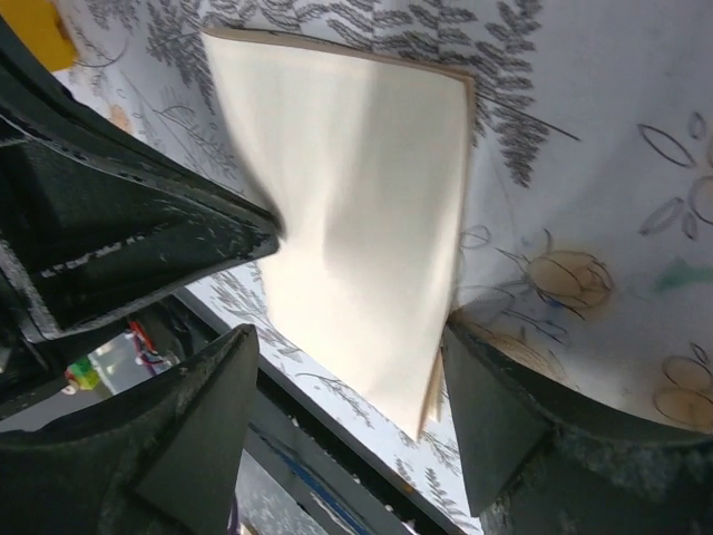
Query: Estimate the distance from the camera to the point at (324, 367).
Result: 21.4 centimetres
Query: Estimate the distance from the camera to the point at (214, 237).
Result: 17.0 centimetres
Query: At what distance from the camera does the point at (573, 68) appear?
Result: 9.0 centimetres
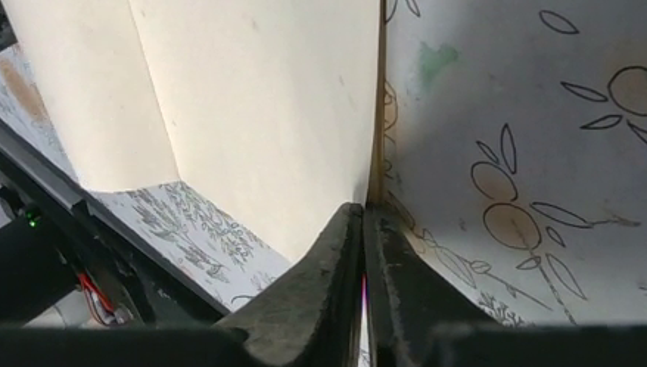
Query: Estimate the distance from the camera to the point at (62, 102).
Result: 20.8 centimetres
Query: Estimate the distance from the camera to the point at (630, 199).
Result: 9.6 centimetres
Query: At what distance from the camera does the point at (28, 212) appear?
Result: 43.5 centimetres
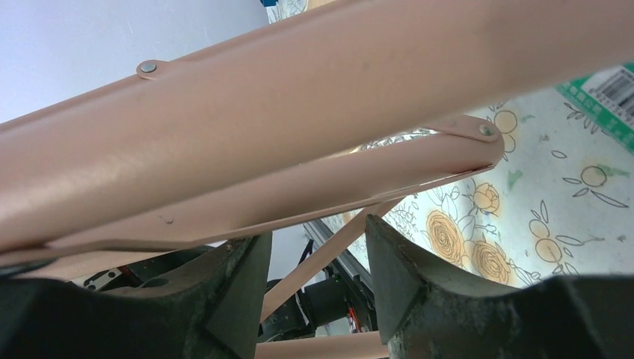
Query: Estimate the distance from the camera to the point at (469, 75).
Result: 7.2 centimetres
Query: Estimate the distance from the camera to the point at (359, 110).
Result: 7.6 centimetres
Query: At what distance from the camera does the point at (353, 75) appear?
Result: 7.4 centimetres
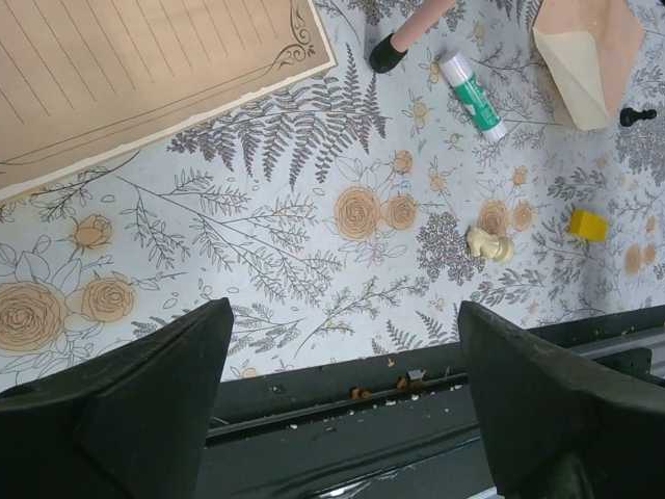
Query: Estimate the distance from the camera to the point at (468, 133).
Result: 37.9 centimetres
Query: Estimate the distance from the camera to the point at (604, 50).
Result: 45.8 centimetres
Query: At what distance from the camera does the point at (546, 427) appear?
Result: 8.5 centimetres
